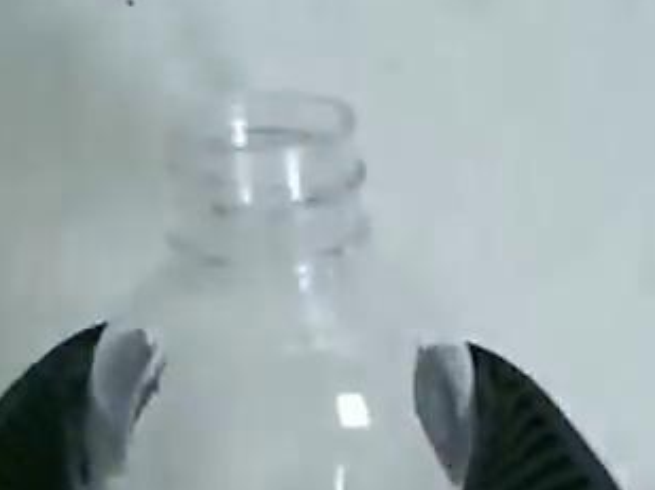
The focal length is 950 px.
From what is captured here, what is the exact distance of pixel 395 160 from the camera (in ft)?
0.57

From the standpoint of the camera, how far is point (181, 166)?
0.535 feet

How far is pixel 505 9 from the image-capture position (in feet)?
0.56

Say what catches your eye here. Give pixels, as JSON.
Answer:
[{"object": "clear bottle", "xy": [263, 187]}]

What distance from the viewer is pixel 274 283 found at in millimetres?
171

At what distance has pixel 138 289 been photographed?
0.17 meters

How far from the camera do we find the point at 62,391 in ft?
0.39

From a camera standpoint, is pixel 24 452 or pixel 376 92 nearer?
pixel 24 452

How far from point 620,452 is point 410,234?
0.07 m

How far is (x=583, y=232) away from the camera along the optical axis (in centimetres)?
18.5

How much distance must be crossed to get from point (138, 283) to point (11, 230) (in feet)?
0.07

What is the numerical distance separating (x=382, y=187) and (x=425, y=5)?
1.28 inches

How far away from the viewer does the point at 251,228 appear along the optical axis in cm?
16.8

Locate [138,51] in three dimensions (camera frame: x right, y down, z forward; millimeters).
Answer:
(-31, -32, 157)

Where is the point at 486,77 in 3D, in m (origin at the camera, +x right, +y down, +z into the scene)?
(0.029, -0.030, 0.173)

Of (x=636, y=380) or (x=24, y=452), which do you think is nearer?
(x=24, y=452)

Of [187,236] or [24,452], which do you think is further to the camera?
[187,236]

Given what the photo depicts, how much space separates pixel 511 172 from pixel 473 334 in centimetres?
3.2
